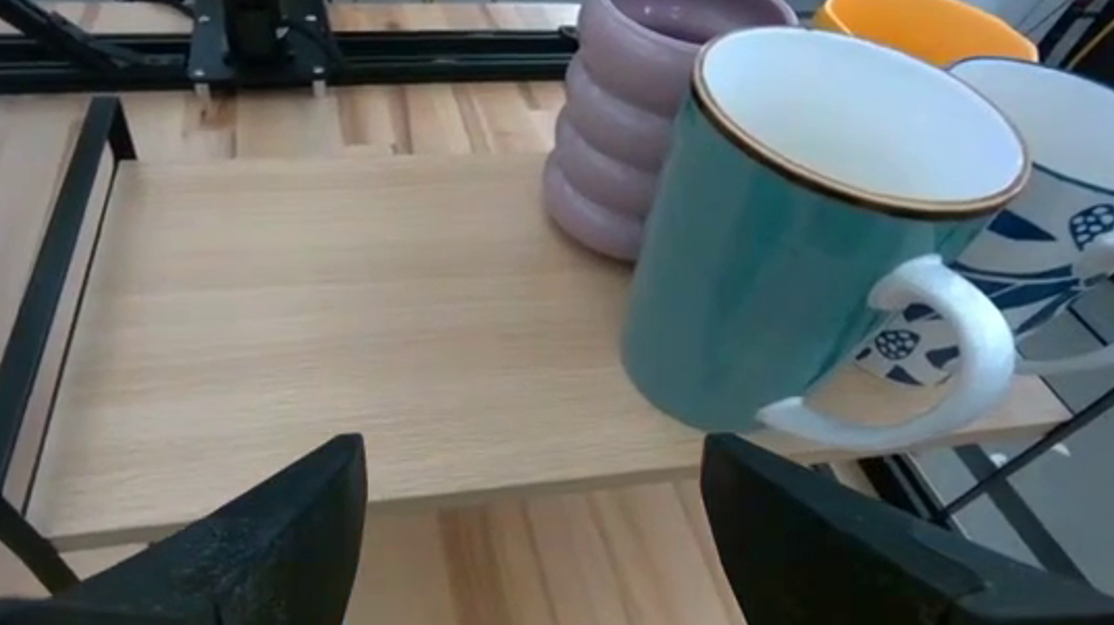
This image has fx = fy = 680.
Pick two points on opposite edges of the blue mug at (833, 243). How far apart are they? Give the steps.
Real span ≈ 13.2 cm
Edges: (806, 436), (862, 41)
Apparent span = √((862 − 806)² + (436 − 41)²) = 399 px
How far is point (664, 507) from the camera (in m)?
0.40
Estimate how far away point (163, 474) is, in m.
0.23
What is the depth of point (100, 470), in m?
0.23
